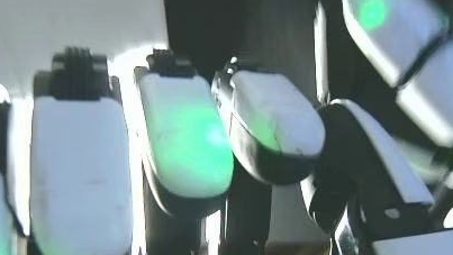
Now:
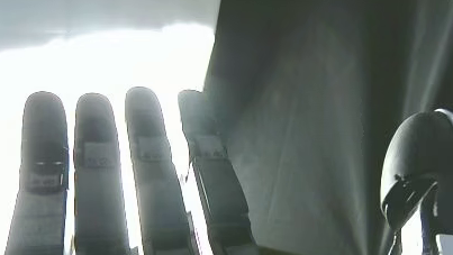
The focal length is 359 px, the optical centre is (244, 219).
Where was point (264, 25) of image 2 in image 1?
[218, 25]
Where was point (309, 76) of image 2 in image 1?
[276, 65]
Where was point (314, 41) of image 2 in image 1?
[271, 28]
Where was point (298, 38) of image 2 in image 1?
[255, 29]
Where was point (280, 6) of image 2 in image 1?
[228, 2]
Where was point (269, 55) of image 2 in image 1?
[230, 53]
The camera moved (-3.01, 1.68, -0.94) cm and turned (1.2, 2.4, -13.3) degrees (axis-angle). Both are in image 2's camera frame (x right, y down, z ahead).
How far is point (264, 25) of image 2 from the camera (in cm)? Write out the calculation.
In image 1: (218, 25)
Lens distortion: too large to triangulate
Estimated depth ≈ 64.2 cm
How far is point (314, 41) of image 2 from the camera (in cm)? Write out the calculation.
In image 1: (271, 28)
Lens distortion: too large to triangulate
Estimated depth ≈ 63.6 cm
